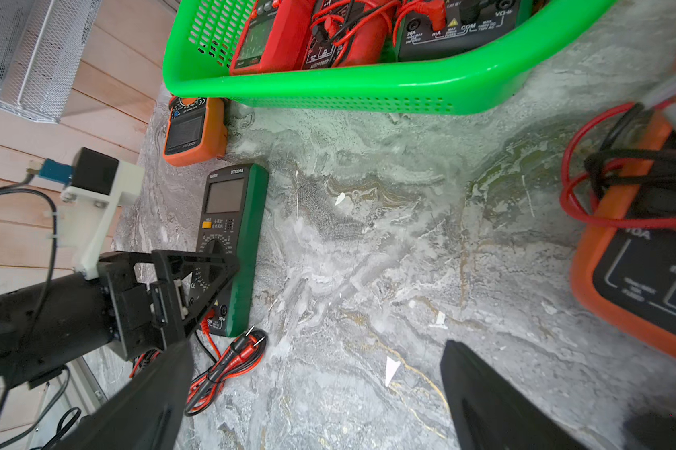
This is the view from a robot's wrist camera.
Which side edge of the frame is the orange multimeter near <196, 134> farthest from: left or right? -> Right
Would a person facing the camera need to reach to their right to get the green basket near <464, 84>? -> No
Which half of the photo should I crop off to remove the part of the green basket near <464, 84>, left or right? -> Right
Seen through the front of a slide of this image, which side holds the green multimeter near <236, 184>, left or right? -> Left
